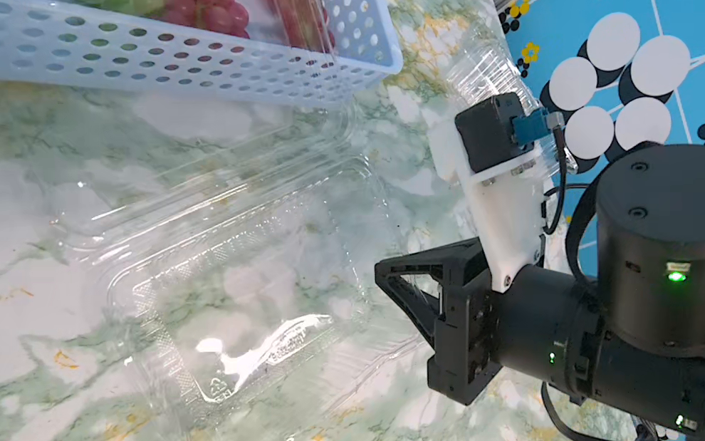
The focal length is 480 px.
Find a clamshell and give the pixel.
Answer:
[244, 325]

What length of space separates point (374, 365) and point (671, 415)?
242mm

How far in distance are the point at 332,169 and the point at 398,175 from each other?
0.289 ft

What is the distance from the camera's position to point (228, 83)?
36.2cm

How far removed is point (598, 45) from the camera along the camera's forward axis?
736mm

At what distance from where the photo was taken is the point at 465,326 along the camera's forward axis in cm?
23.4

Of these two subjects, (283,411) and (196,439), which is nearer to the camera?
(196,439)

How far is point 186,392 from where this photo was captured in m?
0.30

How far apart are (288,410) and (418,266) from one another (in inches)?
5.54

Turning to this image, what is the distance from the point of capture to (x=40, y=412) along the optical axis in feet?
0.84

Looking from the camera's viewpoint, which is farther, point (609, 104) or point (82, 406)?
point (609, 104)

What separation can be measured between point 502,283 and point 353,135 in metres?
0.26

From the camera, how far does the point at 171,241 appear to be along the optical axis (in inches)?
12.80

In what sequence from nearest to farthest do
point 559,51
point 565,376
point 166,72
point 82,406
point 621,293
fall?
point 621,293, point 565,376, point 82,406, point 166,72, point 559,51

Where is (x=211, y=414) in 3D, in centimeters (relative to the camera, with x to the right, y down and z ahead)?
(-8.7, 11.6, 30.5)

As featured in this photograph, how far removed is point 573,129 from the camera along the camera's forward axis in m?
0.77

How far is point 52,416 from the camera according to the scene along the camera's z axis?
0.26 meters

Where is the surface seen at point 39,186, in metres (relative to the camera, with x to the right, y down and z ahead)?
(-0.174, -0.017, 0.289)
